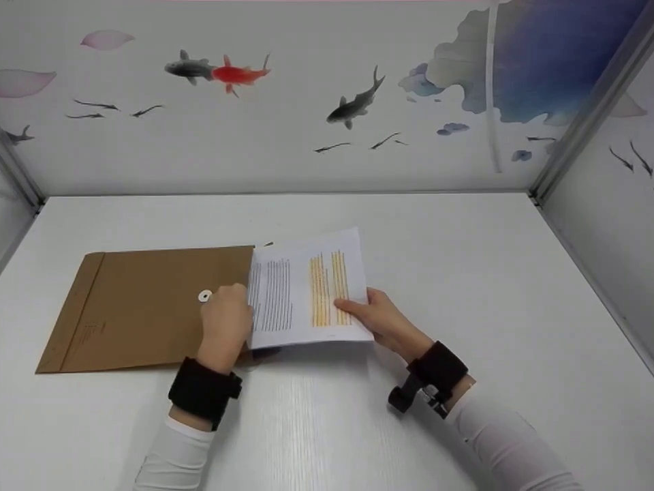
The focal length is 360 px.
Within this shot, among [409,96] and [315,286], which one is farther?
[409,96]

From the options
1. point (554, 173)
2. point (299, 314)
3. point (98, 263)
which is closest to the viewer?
point (299, 314)

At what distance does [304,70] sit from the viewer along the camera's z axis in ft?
2.232

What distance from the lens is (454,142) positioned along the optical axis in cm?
83.1

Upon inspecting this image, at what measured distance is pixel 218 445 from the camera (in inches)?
19.03

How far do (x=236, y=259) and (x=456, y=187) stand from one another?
1.843ft

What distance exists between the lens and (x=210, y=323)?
0.460 meters

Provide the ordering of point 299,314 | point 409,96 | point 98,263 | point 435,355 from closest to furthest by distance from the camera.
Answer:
point 435,355 < point 299,314 < point 98,263 < point 409,96

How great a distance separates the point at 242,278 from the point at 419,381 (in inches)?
13.27

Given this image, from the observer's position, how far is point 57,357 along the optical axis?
1.731 feet

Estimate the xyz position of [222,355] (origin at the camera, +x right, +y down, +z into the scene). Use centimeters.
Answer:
(-12.8, 13.5, 43.3)

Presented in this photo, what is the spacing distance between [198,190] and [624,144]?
864mm

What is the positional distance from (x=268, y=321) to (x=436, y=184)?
1.803 feet

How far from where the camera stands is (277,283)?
0.626 meters

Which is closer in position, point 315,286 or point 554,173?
point 315,286

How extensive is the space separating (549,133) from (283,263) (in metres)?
0.650

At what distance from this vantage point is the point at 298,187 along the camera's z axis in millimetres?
844

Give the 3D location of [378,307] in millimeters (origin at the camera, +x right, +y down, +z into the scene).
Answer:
(76, 92, 552)

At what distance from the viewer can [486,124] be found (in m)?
0.808

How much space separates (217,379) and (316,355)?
0.623 feet

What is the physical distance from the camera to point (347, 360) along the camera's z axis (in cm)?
58.2

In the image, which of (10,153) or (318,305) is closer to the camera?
(318,305)

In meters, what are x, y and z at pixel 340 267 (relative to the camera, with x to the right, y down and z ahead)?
(0.021, 0.037, 0.614)
